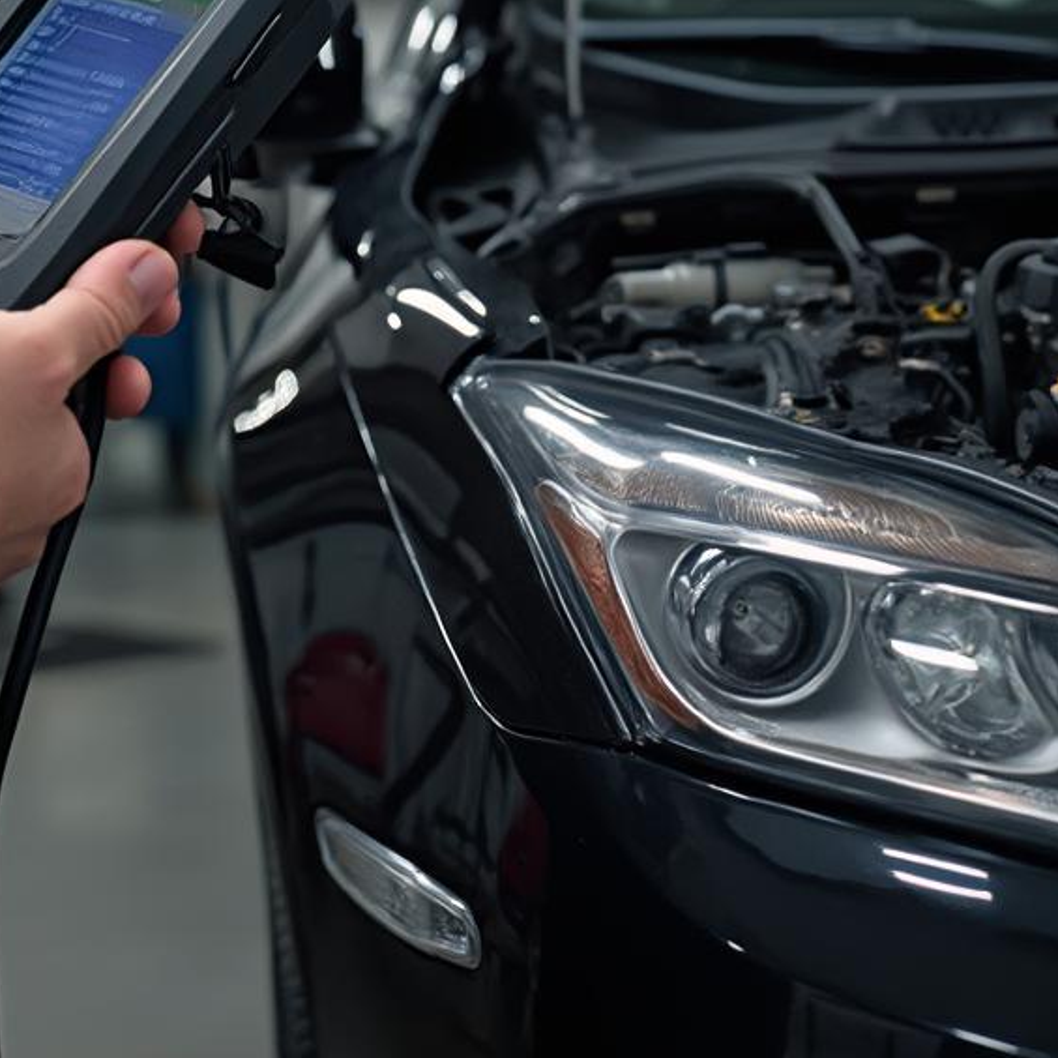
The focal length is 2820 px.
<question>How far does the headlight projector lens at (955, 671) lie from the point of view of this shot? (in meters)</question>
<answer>~1.30 metres</answer>
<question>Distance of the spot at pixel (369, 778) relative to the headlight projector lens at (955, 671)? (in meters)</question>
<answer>~0.31 metres</answer>
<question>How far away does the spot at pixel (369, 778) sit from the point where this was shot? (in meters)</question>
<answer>~1.45 metres</answer>
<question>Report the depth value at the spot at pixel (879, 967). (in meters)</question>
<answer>~1.22 metres</answer>
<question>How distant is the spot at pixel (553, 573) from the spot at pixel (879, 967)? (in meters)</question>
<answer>~0.25 metres</answer>
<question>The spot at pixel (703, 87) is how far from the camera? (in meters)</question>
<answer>~2.12 metres</answer>
